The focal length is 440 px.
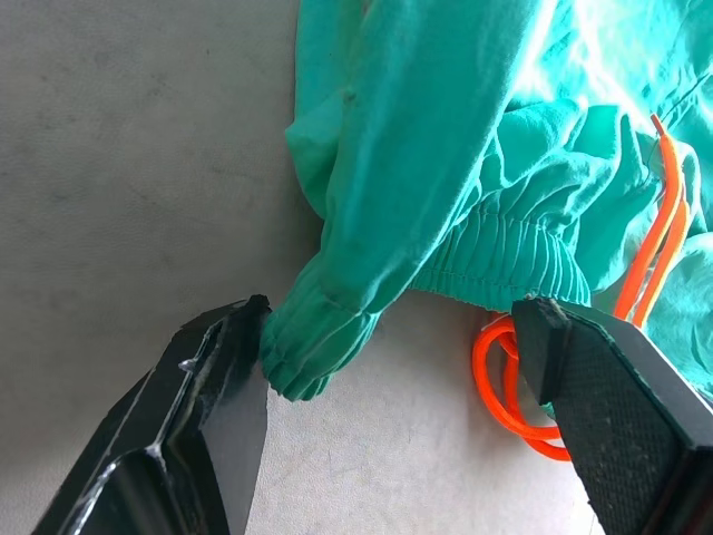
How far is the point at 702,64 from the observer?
191mm

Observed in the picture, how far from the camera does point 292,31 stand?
103 millimetres

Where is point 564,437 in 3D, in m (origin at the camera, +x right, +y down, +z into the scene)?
(0.042, 0.034, 0.086)

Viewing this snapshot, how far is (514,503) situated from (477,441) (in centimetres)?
3.4

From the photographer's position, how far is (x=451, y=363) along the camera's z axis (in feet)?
0.453

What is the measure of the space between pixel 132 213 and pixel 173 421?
0.155 feet

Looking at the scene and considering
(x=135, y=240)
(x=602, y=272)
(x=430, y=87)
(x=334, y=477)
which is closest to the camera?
(x=430, y=87)

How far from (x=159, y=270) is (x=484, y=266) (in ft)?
0.266

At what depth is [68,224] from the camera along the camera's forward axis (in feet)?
0.270

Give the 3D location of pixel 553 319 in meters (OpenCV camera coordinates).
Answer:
(0.037, 0.009, 0.081)

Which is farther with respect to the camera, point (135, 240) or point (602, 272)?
point (602, 272)

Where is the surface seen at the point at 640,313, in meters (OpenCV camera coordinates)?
(0.099, 0.016, 0.150)

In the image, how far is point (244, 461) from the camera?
0.077 meters

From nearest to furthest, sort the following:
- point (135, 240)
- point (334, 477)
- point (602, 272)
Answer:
point (135, 240) → point (334, 477) → point (602, 272)

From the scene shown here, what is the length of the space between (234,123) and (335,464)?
0.090 metres

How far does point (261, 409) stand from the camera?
0.283 feet

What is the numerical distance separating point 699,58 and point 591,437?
20.2 cm

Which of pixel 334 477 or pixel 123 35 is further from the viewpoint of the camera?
pixel 334 477

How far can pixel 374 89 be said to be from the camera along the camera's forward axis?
7.1 cm

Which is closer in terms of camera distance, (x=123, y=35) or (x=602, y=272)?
(x=123, y=35)

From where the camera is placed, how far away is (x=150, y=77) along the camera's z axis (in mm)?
88

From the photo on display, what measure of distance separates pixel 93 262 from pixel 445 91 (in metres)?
0.073

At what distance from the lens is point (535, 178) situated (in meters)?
0.110
